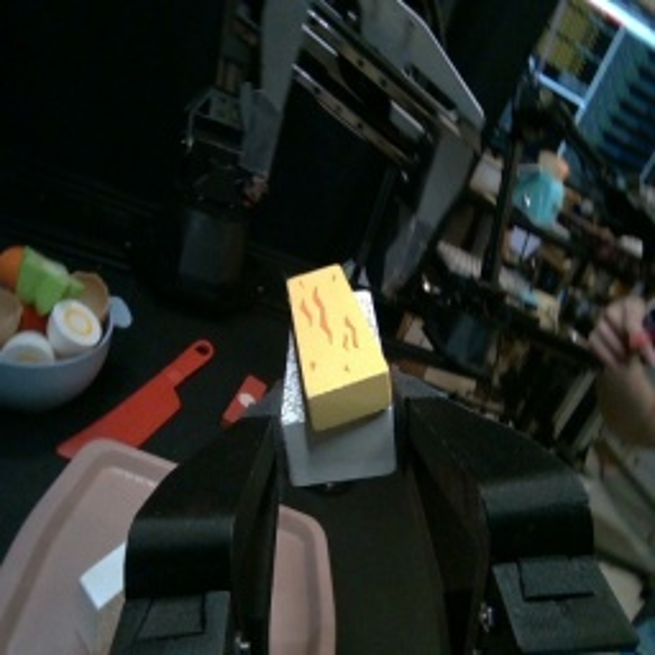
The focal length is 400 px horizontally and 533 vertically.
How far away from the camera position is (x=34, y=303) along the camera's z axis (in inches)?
15.97

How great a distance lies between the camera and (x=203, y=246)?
53.8 cm

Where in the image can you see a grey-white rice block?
[349,451]

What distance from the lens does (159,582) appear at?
0.070 m

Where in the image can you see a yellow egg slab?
[341, 346]

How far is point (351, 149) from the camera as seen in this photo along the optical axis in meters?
0.714
